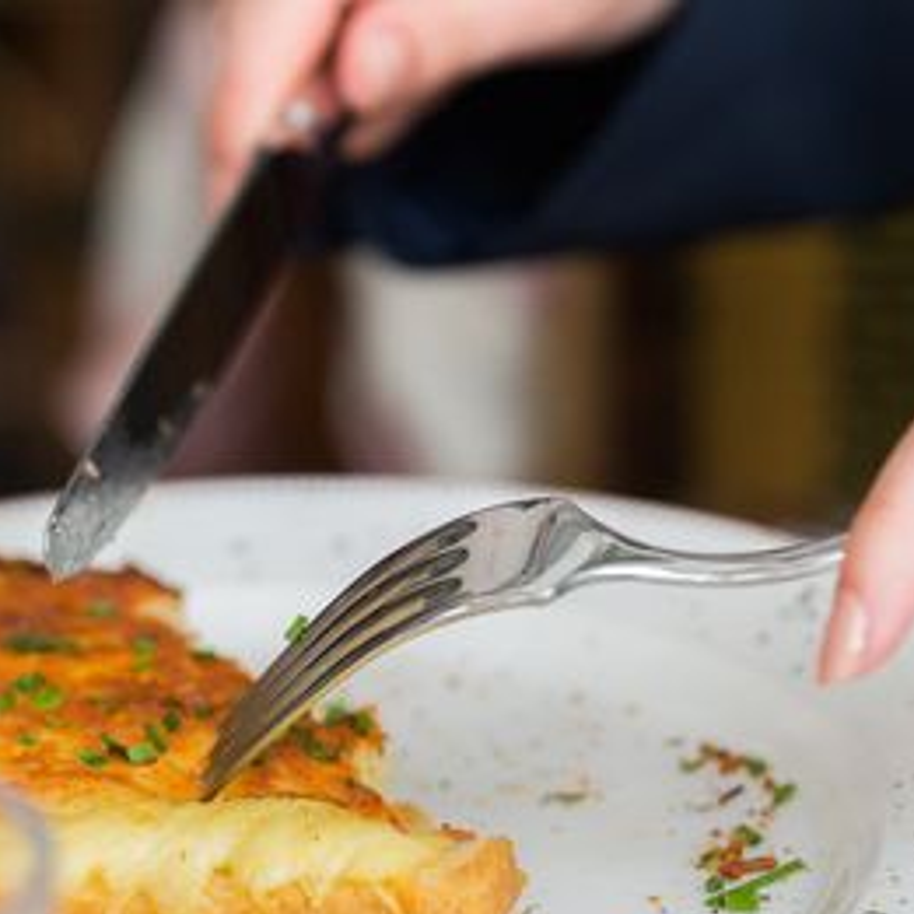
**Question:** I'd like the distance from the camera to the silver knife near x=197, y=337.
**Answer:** 0.785 m.

